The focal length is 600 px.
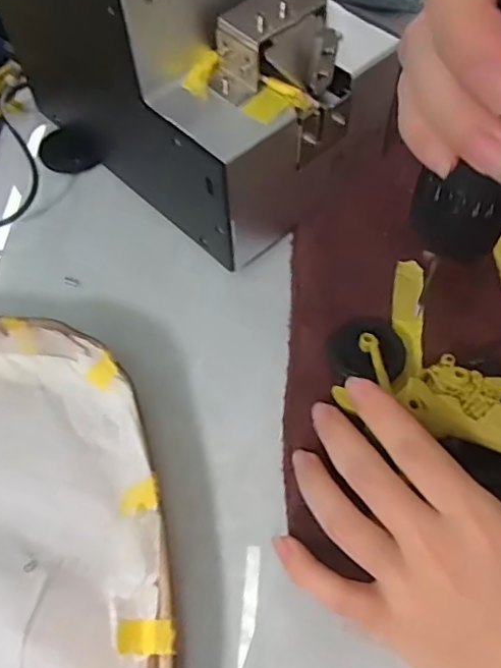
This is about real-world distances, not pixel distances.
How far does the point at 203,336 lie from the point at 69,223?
0.370 feet

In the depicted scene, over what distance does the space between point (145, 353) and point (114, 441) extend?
0.164ft

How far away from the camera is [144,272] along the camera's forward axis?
33.3 cm

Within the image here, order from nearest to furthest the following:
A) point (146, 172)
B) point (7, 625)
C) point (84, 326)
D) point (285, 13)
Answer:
point (7, 625), point (285, 13), point (84, 326), point (146, 172)

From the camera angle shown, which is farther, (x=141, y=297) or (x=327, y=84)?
(x=141, y=297)

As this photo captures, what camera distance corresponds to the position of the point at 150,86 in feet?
0.902

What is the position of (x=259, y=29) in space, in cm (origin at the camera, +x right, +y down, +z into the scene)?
(0.4, -13.5, 27.0)

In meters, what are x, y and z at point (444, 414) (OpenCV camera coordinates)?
(0.085, 0.036, 0.258)

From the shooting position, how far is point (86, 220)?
35.4 cm

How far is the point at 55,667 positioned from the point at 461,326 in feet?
0.779

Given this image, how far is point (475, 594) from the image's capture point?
20.7cm

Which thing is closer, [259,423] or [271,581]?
[271,581]

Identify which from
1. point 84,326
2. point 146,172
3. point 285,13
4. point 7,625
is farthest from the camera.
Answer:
point 146,172

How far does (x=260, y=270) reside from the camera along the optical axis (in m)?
0.327

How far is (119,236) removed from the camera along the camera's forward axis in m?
0.345

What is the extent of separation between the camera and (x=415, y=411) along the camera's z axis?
0.257 meters

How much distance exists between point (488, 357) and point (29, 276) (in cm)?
24.7

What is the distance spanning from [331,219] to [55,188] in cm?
16.6

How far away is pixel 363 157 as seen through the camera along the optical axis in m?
0.327

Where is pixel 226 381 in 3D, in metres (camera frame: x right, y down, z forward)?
(-0.012, 0.024, 0.297)

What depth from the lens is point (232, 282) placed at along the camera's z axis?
322mm

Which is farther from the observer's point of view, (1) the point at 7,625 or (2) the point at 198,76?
(2) the point at 198,76

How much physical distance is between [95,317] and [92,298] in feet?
0.042
